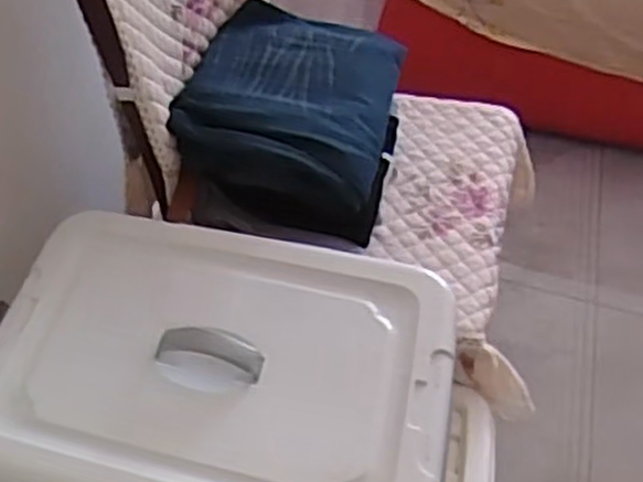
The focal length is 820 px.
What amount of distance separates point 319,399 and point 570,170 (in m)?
1.083

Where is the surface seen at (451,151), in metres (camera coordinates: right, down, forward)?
(0.173, -0.123, 1.152)

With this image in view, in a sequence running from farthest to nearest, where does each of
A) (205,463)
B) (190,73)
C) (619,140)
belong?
1. (619,140)
2. (190,73)
3. (205,463)

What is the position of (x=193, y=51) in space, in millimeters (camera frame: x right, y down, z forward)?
(-159, -237, 1003)

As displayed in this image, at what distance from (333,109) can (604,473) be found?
0.733 m

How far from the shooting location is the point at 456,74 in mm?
1606

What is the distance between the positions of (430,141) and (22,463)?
69.9 centimetres

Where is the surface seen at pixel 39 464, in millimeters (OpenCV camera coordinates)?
(-242, 193, 696)

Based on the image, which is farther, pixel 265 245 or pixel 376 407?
pixel 265 245

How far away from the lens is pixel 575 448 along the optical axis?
1338mm

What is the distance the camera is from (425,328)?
0.807 m

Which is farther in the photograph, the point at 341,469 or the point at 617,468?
the point at 617,468

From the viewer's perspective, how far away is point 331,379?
77.7 cm

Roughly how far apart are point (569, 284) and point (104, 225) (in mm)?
1003

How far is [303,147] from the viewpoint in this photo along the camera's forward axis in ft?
2.992

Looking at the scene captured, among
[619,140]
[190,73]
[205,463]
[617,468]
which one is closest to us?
[205,463]

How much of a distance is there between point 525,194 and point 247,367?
2.307ft

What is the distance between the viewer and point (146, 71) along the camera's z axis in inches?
32.91

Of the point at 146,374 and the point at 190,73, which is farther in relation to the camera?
the point at 190,73

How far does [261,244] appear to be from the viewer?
2.856ft

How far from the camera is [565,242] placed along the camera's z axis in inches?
65.28

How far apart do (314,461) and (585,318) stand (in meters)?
0.906

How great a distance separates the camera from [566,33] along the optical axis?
4.976ft
